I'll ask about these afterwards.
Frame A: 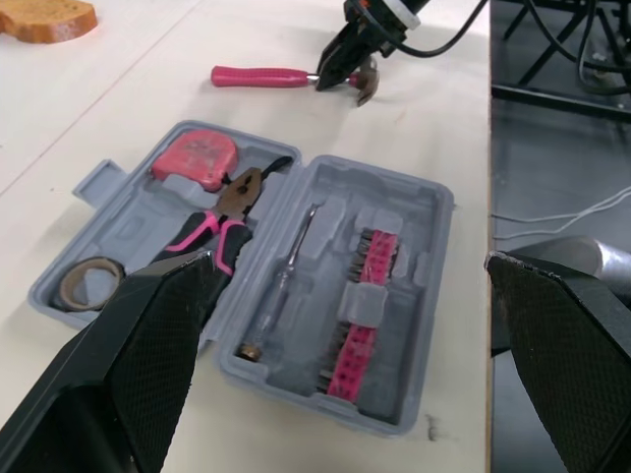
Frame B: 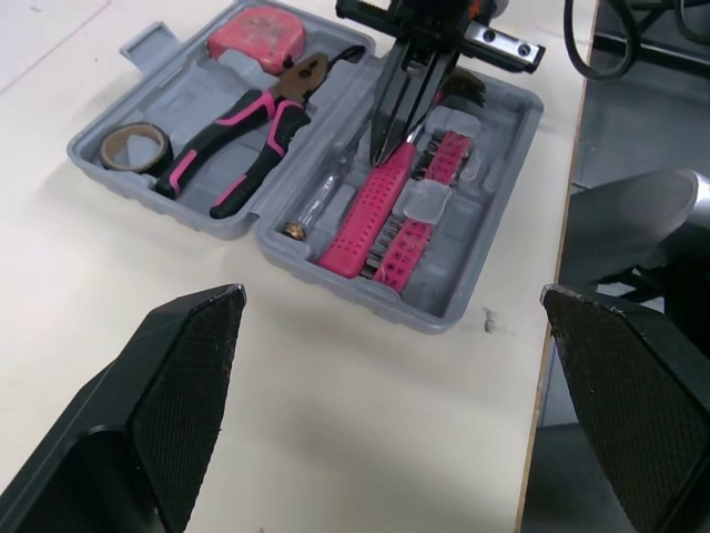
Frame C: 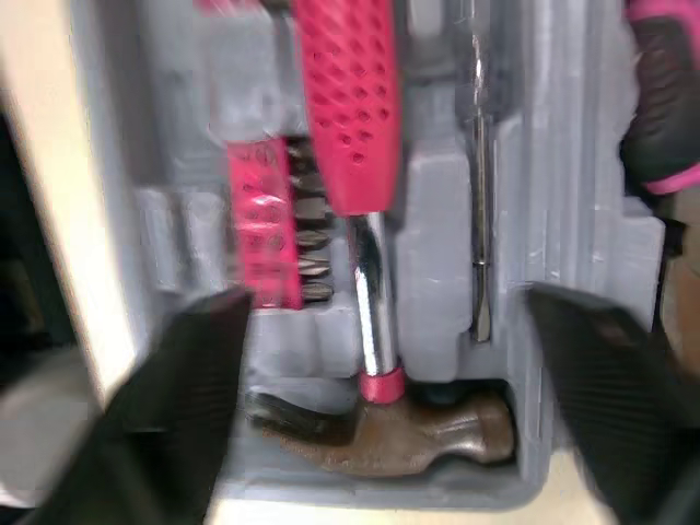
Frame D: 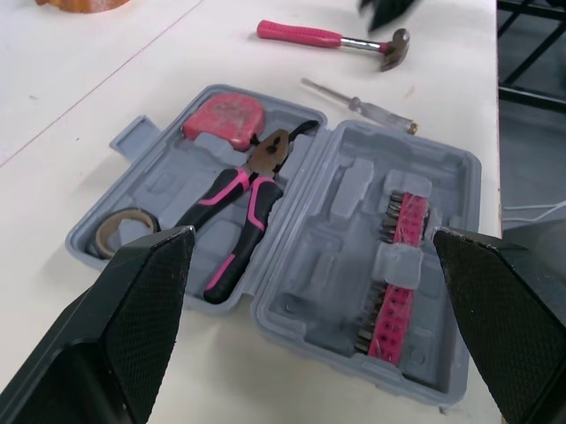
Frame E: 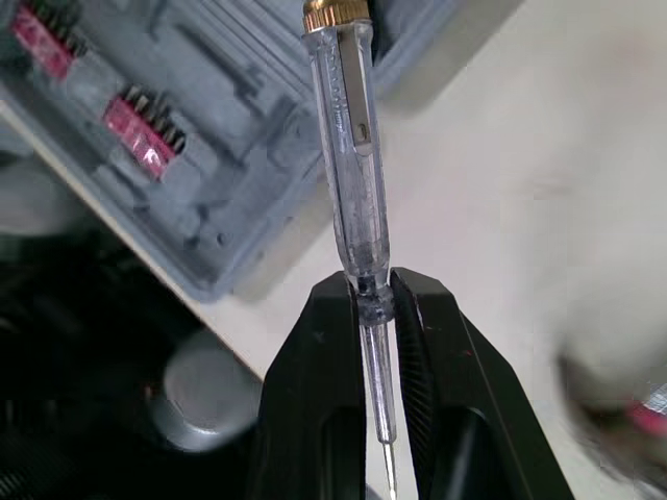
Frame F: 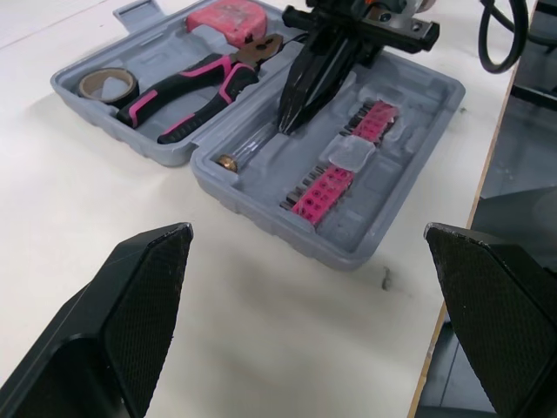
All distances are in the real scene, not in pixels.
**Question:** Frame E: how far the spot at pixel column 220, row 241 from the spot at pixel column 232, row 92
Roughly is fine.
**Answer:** 7 centimeters

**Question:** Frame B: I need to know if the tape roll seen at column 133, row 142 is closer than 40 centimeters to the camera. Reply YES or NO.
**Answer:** YES

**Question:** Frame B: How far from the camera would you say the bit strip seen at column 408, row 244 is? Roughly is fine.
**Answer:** 24 centimeters

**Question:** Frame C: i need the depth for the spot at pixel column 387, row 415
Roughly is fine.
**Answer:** 12 centimeters

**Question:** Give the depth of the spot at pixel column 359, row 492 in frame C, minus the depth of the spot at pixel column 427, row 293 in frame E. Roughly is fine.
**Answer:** 5 centimeters

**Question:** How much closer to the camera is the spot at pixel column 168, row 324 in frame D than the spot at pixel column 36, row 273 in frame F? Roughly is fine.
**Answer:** 9 centimeters

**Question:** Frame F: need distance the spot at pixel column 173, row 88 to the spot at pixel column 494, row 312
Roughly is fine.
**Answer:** 24 centimeters

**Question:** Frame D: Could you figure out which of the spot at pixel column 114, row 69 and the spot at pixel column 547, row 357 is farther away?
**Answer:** The spot at pixel column 114, row 69

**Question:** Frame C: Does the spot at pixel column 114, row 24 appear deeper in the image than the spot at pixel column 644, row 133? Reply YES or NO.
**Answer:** YES

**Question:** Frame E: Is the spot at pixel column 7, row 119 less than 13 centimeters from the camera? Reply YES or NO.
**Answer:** NO

